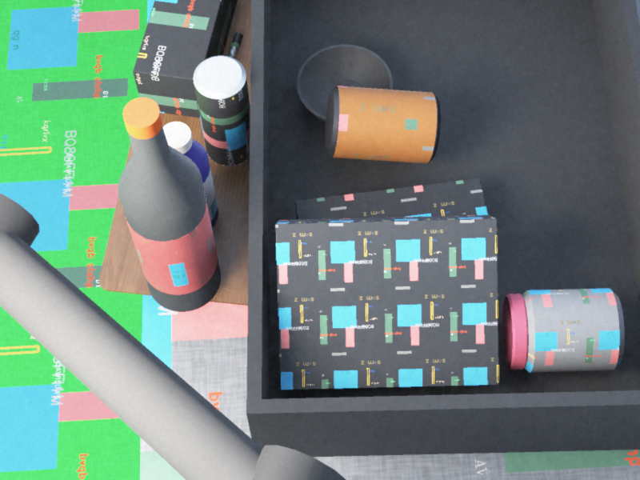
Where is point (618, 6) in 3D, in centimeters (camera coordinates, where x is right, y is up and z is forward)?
(31.5, 24.6, 130.3)

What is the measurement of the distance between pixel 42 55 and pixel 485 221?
137.6 cm

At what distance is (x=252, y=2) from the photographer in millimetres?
1294

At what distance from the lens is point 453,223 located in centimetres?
114.5

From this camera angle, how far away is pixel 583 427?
1121mm

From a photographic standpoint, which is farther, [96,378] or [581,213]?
[581,213]

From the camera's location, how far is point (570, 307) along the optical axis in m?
1.160

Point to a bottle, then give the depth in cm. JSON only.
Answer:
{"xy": [167, 214], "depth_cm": 108.9}

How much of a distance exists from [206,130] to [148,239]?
200 millimetres

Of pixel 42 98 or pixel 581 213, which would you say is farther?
pixel 42 98

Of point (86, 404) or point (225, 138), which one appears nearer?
point (225, 138)

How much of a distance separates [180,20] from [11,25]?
1.097 meters

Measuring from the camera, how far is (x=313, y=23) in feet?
4.679

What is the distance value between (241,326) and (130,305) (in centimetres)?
83.5

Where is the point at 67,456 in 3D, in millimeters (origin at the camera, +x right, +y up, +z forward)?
(-394, -338, 1927)

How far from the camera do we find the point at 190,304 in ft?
4.079

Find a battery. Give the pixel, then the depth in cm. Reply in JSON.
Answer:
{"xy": [235, 46], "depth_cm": 140.4}

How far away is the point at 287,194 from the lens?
1.317 meters

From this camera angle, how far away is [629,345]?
1.225m
